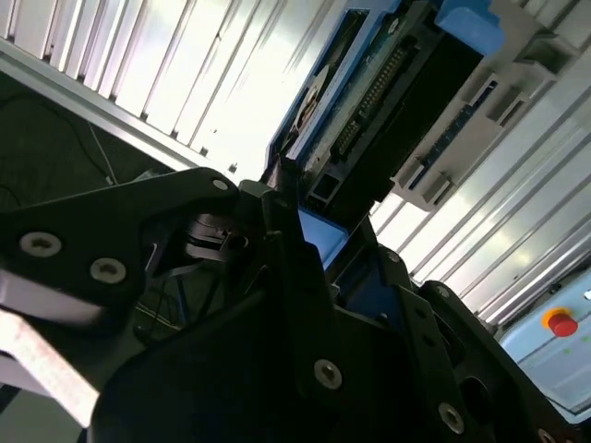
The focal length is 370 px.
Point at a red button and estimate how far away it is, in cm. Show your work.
Location: (560, 323)
Edges: (554, 333), (570, 317)
Apparent size = √((570 − 554)² + (333 − 317)²) = 23 px
True size ≈ 2.8 cm
Depth = focal length × true size / apparent size = 370 × 2.8 / 23 = 45.0 cm
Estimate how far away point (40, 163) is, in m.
1.40
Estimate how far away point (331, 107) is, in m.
0.14
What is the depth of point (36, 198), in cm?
146.9
